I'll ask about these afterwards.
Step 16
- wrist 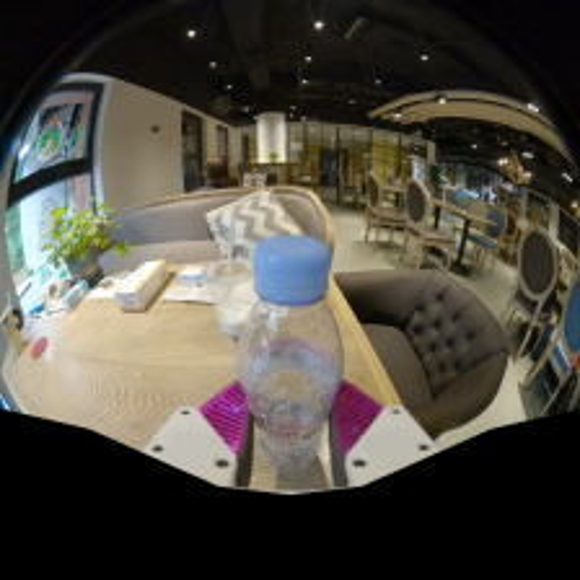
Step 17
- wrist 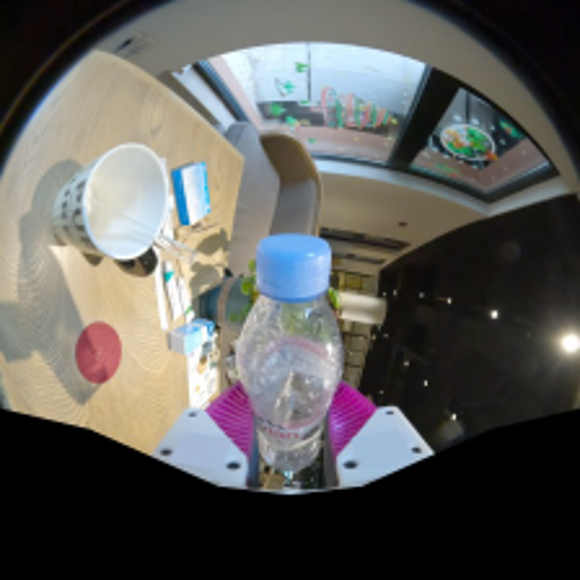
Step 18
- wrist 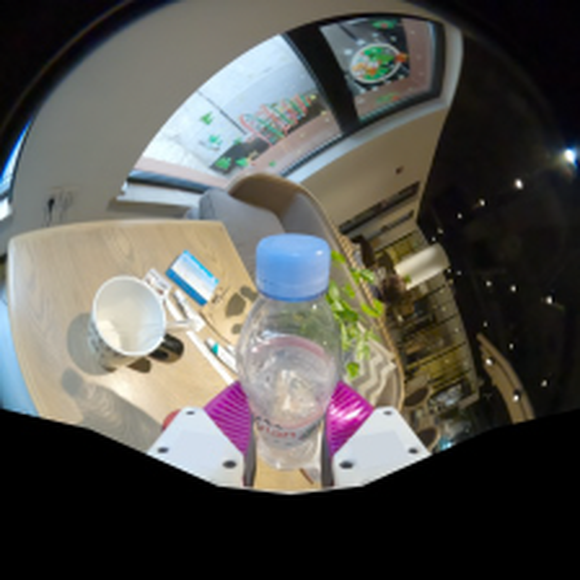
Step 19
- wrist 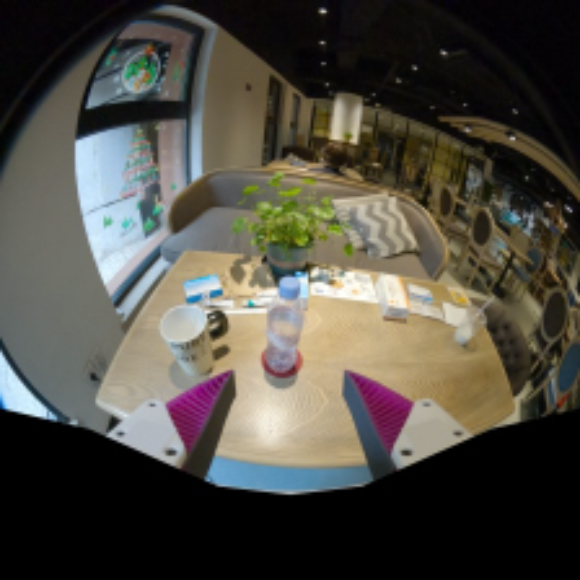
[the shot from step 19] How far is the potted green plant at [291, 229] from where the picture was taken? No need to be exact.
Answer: The camera is 0.6 m from the potted green plant at [291, 229].
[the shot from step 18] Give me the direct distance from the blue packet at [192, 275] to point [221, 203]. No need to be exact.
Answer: Around 0.8 m, point to point.
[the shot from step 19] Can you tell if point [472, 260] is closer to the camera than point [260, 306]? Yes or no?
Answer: No.
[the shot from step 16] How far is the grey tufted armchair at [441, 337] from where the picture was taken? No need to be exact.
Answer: 0.6 m from the camera.
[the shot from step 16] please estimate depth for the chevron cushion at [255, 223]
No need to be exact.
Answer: About 1.2 m from the camera.
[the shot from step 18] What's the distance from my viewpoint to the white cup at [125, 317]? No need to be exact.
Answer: That's 0.2 m.
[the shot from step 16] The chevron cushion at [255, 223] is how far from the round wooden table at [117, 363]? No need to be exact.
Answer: The distance is about 1.0 m.
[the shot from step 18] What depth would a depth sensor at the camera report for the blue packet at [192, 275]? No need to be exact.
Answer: 0.4 m.
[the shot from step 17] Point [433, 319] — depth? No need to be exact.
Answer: Estimated at 3.2 m.
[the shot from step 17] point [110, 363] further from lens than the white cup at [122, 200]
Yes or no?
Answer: Yes.
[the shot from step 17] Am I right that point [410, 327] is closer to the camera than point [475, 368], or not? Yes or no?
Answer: No.
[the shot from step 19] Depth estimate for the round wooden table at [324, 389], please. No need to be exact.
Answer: The depth is 0.4 m.
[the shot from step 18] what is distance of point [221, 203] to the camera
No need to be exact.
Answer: Somewhere near 1.0 m.
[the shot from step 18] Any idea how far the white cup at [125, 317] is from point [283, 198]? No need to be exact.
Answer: It's about 1.3 m.
